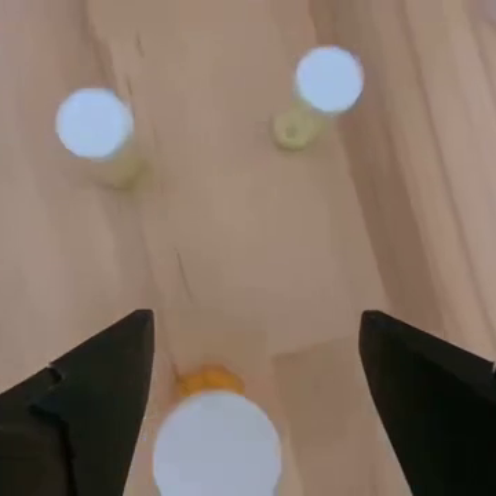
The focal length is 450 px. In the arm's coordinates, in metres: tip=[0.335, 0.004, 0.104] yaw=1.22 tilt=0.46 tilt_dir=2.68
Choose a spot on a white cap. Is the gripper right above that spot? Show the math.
White cap: at (217, 441)
Spot straight below the gripper: (232, 310)
Error right in the image ≈ -0.010 m
Error up in the image ≈ -0.042 m
Image right, in the arm's axes = (cos(yaw), sin(yaw)) = (cos(1.22), sin(1.22)) = (0.344, 0.939)
Image up, in the arm's axes = (-sin(yaw), cos(yaw)) = (-0.939, 0.344)
Move = error right * image right + error up * image up = -0.010 * (0.344, 0.939) + (-0.042) * (-0.939, 0.344) = (0.036, -0.024) m
Goal = tip + move = (0.335, 0.004) + (0.036, -0.024) = (0.371, -0.020) m
Length of the move = sqrt(0.036^2 + (-0.024)^2) = 0.043 m
Lined up (within 0.02 m)? 0.043 >= 0.02, so no
